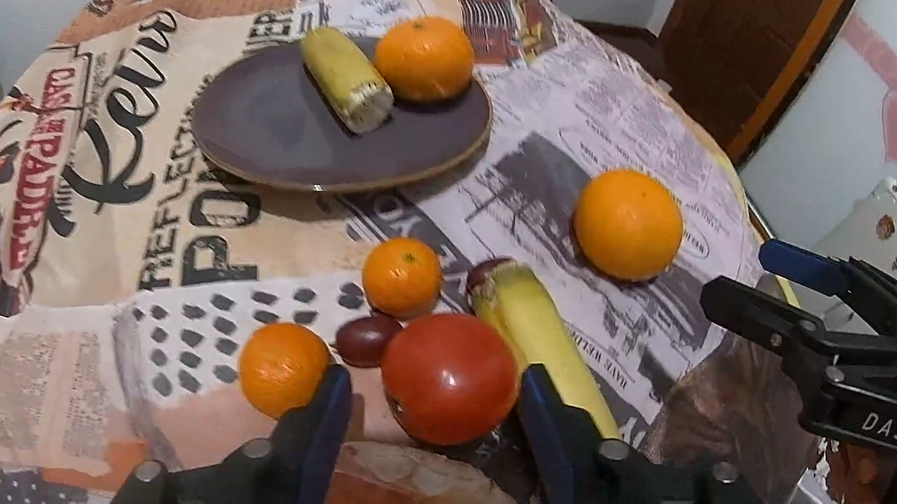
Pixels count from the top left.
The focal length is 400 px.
How wide do my fingers need to spread to hold the tomato? Answer: Roughly 1.6 inches.
The tomato or the orange near (627,222), farther from camera? Answer: The orange.
Could you estimate how far the dark purple plate is from the camera? Answer: Roughly 8.6 inches.
